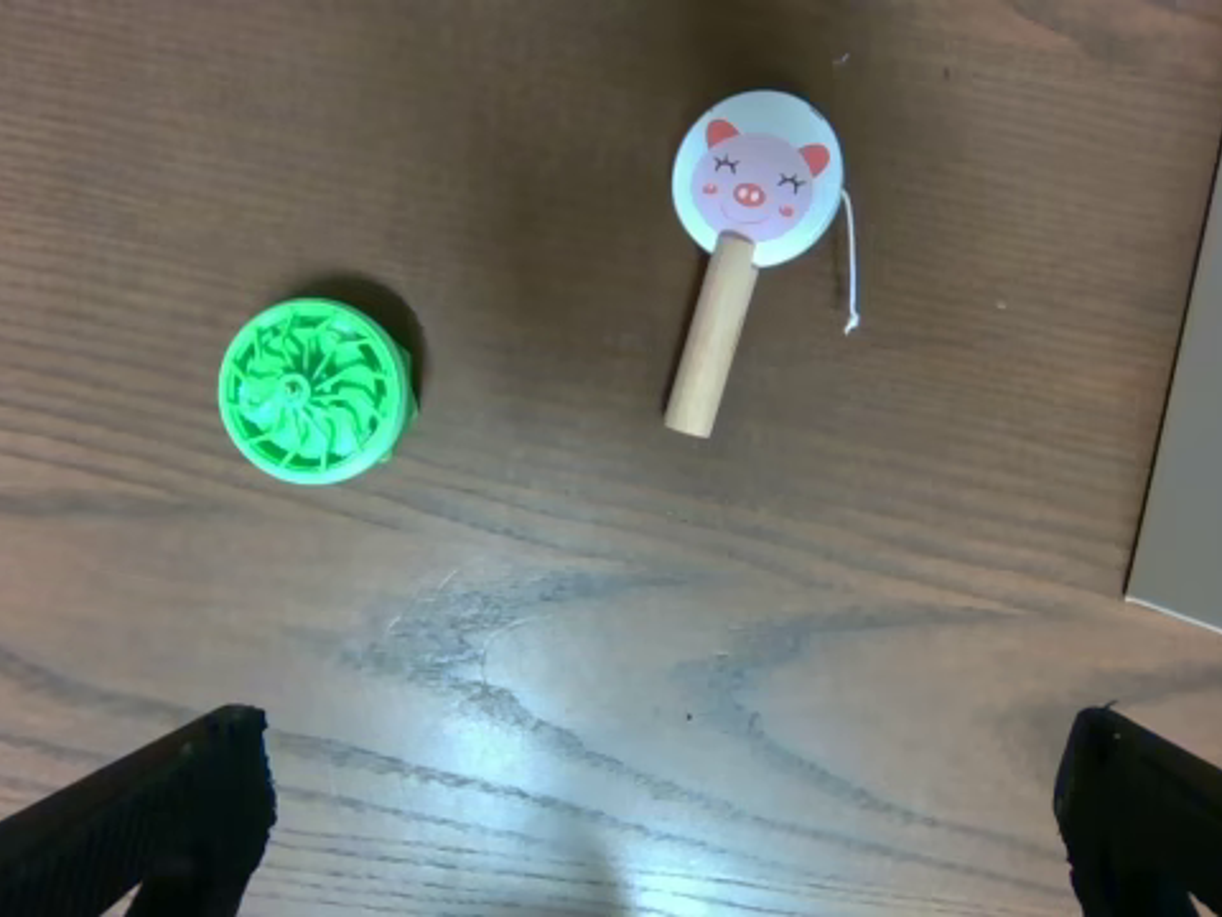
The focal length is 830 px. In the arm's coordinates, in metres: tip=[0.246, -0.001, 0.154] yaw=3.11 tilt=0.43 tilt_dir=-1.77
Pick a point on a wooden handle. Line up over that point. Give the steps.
Wooden handle: at (729, 278)
Spot straight below the gripper: (609, 551)
Error right in the picture ≈ 0.032 m
Error up in the picture ≈ 0.082 m
Picture right, in the arm's axes = (cos(yaw), sin(yaw)) = (cos(3.11), sin(3.11)) = (-1.000, 0.032)
Picture up, in the arm's axes = (-sin(yaw), cos(yaw)) = (-0.032, -1.000)
Move = error right × picture right + error up × picture up = 0.032 × (-1.000, 0.032) + 0.082 × (-0.032, -1.000) = (-0.035, -0.081) m
New position = tip + move = (0.246, -0.001) + (-0.035, -0.081) = (0.211, -0.082) m
Length of the move = √((-0.035)² + (-0.081)²) = 0.088 m
Lined up already (within 0.02 m)? 0.088 ≥ 0.02, so no
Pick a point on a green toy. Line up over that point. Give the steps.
Green toy: at (316, 393)
Spot straight below the gripper: (609, 551)
Error right in the picture ≈ -0.083 m
Error up in the picture ≈ 0.047 m
Picture right, in the arm's axes = (cos(yaw), sin(yaw)) = (cos(3.11), sin(3.11)) = (-1.000, 0.032)
Picture up, in the arm's axes = (-sin(yaw), cos(yaw)) = (-0.032, -1.000)
Move = error right × picture right + error up × picture up = -0.083 × (-1.000, 0.032) + 0.047 × (-0.032, -1.000) = (0.081, -0.050) m
New position = tip + move = (0.246, -0.001) + (0.081, -0.050) = (0.327, -0.051) m
Length of the move = √(0.081² + (-0.050)²) = 0.095 m
Lined up already (within 0.02 m)? 0.095 ≥ 0.02, so no
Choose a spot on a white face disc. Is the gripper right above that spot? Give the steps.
White face disc: at (757, 179)
Spot straight below the gripper: (609, 551)
Error right in the picture ≈ 0.041 m
Error up in the picture ≈ 0.111 m
Picture right, in the arm's axes = (cos(yaw), sin(yaw)) = (cos(3.11), sin(3.11)) = (-1.000, 0.032)
Picture up, in the arm's axes = (-sin(yaw), cos(yaw)) = (-0.032, -1.000)
Move = error right × picture right + error up × picture up = 0.041 × (-1.000, 0.032) + 0.111 × (-0.032, -1.000) = (-0.045, -0.110) m
New position = tip + move = (0.246, -0.001) + (-0.045, -0.110) = (0.201, -0.111) m
Length of the move = √((-0.045)² + (-0.110)²) = 0.119 m
Lined up (within 0.02 m)? 0.119 ≥ 0.02, so no
